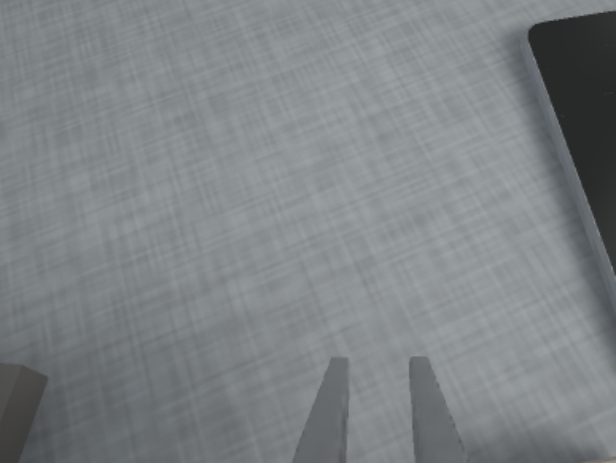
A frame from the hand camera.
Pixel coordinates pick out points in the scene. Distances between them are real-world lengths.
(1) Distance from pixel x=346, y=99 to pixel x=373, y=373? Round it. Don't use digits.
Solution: Twelve centimetres.
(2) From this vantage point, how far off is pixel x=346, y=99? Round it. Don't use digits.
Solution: Twenty-six centimetres.
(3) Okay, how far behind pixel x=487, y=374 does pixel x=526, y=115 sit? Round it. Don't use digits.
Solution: Four centimetres.
